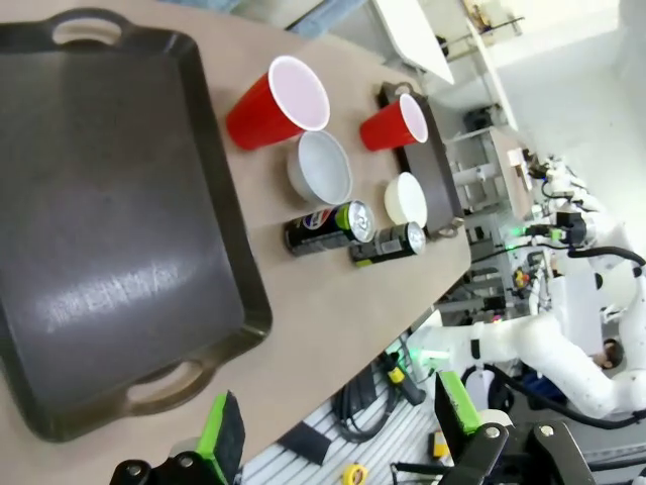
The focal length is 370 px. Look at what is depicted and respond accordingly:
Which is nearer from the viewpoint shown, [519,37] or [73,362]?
[73,362]

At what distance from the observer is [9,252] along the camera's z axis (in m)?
0.234

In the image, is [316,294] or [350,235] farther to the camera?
[316,294]

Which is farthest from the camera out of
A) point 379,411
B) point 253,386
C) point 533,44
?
point 533,44

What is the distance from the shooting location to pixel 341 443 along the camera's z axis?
2.651 ft

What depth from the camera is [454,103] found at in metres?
4.930

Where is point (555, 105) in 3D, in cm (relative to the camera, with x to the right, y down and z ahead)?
(337.7, -203.0, 407.5)

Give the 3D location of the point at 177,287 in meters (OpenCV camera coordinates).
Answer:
(-0.148, 0.040, 0.375)

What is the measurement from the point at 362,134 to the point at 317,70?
0.166 metres

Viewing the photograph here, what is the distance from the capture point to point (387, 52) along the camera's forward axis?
1.211 m

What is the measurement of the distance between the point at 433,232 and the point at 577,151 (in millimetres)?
4792

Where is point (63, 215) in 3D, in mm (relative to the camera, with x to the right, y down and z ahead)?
(-233, -32, 282)

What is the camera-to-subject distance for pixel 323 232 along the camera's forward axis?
469 mm

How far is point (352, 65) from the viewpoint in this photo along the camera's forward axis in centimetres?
79.4

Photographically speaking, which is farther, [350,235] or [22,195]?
[350,235]

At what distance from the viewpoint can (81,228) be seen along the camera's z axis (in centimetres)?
29.6

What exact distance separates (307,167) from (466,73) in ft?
16.902

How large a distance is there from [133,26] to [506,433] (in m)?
0.482

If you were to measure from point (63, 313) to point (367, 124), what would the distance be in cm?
65.0

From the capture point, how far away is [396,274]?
2.661 ft

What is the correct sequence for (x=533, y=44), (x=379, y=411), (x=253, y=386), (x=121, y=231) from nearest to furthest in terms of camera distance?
(x=121, y=231) → (x=253, y=386) → (x=379, y=411) → (x=533, y=44)

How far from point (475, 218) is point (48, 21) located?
286.4 cm

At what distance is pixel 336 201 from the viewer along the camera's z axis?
0.556 meters
